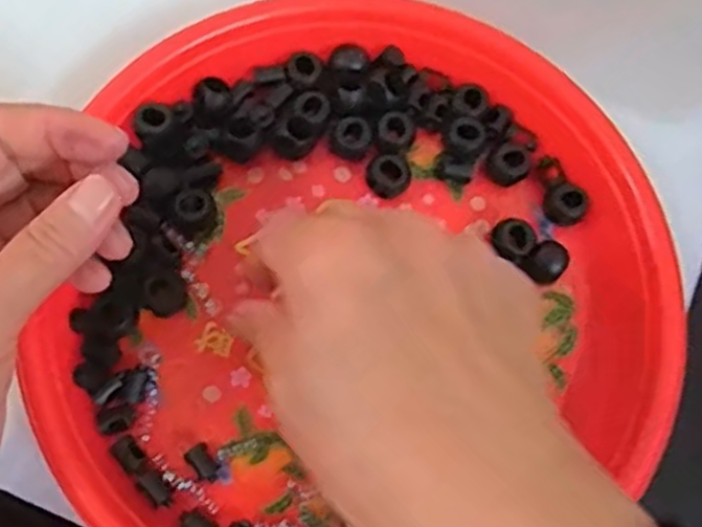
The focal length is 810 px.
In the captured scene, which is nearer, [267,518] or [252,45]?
[267,518]

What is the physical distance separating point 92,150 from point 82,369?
3.37 inches

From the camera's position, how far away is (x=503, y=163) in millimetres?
336

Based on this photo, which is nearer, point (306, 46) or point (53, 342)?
point (53, 342)

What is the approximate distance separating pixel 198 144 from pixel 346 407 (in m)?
0.160

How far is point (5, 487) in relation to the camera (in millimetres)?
287

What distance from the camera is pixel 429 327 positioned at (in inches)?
7.94

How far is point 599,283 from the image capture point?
0.337 meters

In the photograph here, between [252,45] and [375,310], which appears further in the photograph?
[252,45]

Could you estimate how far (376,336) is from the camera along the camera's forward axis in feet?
0.651

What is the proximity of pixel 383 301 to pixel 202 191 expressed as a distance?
13.8 cm

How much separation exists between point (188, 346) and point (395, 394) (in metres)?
0.138

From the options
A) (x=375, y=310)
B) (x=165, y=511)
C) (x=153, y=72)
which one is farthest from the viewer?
(x=153, y=72)

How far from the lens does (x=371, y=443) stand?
19.2 centimetres

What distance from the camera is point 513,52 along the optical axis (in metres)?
0.340

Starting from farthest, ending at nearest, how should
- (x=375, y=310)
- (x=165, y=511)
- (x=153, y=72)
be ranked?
(x=153, y=72) > (x=165, y=511) > (x=375, y=310)

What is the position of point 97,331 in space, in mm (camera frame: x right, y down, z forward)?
(-96, 26, 301)

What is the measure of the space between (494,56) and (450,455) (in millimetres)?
205

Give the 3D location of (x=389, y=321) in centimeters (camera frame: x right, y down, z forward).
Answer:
(0.9, 1.4, 20.1)

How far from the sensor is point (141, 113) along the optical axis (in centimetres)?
31.0

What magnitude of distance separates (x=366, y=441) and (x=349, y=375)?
0.016 metres

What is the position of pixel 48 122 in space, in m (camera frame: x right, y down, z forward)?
(-0.093, -0.044, 0.246)

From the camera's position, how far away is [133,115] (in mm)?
314
